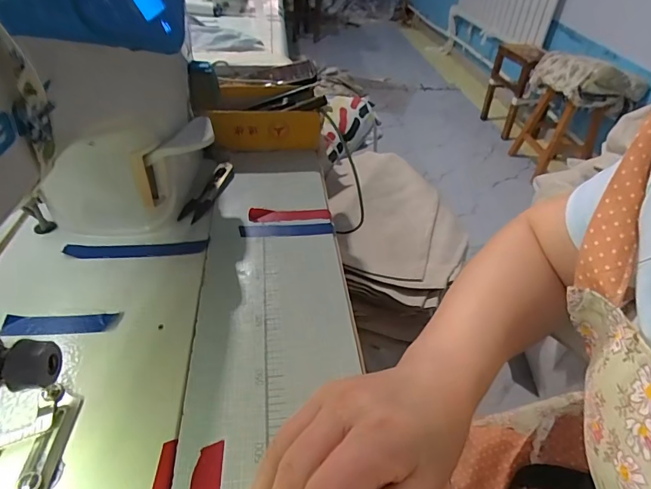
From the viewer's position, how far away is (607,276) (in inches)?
9.17

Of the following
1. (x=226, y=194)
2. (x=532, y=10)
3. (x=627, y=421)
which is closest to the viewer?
(x=627, y=421)

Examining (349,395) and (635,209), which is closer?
(349,395)

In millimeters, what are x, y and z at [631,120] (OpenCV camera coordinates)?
(639, -259, 868)

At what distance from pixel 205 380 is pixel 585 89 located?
1.89 metres

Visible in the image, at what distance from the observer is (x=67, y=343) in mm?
297

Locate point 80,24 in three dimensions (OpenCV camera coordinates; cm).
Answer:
(-12.9, -11.6, 21.9)

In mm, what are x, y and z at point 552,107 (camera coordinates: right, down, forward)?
(1161, -700, 2127)

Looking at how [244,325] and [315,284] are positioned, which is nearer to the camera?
[244,325]

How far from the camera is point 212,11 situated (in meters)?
1.15

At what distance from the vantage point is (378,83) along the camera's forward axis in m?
2.77

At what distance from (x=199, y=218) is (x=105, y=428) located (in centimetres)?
20.6

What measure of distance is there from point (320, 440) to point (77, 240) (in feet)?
1.02

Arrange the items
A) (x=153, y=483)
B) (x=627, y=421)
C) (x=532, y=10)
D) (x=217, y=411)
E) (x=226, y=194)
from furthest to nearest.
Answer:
1. (x=532, y=10)
2. (x=226, y=194)
3. (x=217, y=411)
4. (x=153, y=483)
5. (x=627, y=421)

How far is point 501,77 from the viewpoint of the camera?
2.26 m

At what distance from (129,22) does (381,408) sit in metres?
0.28

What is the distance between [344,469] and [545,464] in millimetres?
219

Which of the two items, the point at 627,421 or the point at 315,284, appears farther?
the point at 315,284

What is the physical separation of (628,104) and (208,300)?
1922 mm

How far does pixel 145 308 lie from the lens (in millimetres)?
326

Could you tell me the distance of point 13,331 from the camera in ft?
0.98

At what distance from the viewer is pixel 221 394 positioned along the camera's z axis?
0.27 meters

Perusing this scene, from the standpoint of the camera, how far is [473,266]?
1.131 feet
